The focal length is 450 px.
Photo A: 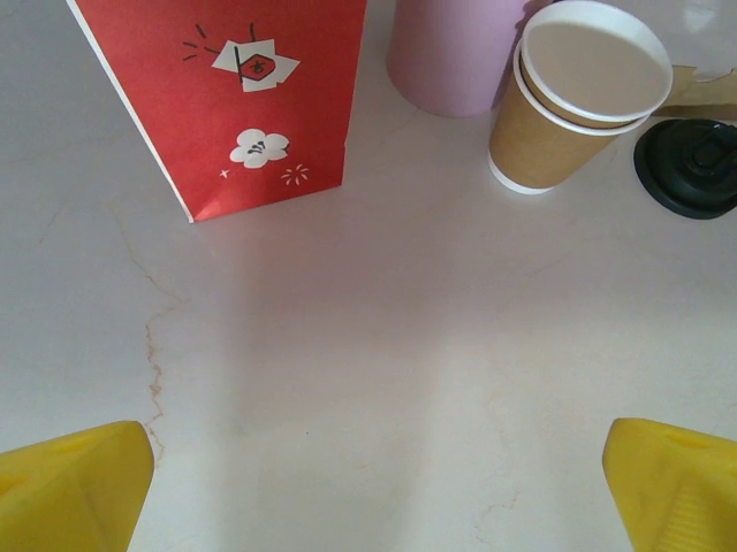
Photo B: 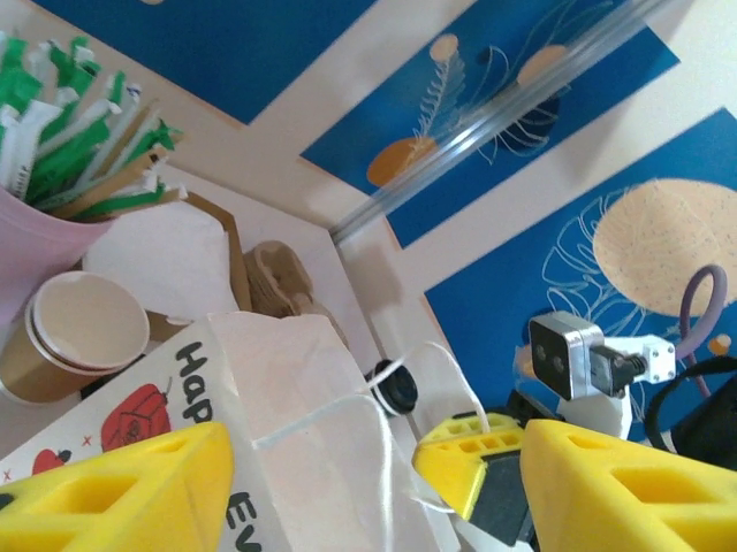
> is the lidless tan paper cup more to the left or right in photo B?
left
